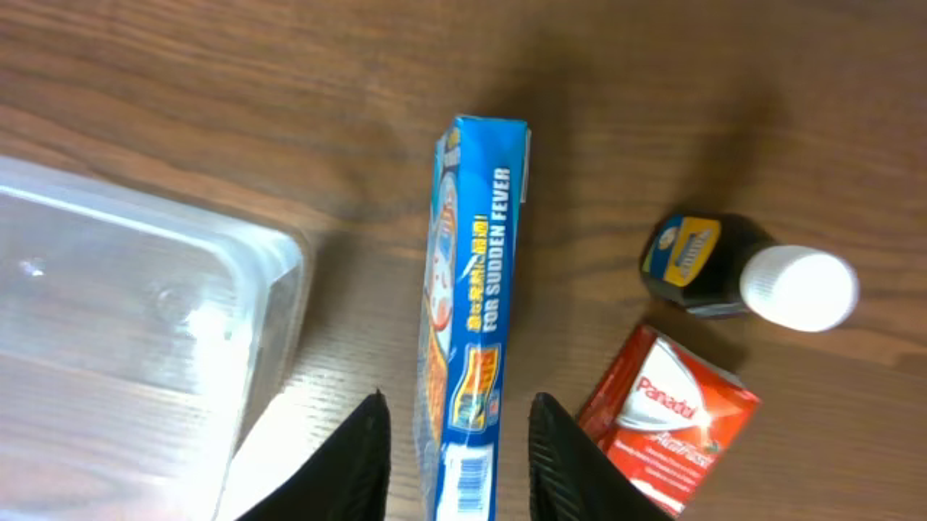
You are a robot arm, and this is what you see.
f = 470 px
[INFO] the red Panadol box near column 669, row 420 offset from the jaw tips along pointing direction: 0.12 m.
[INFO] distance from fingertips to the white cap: 0.14 m.
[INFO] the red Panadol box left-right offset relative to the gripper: 0.11 m right.
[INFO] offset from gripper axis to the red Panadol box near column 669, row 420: 0.11 m right and 0.11 m down.
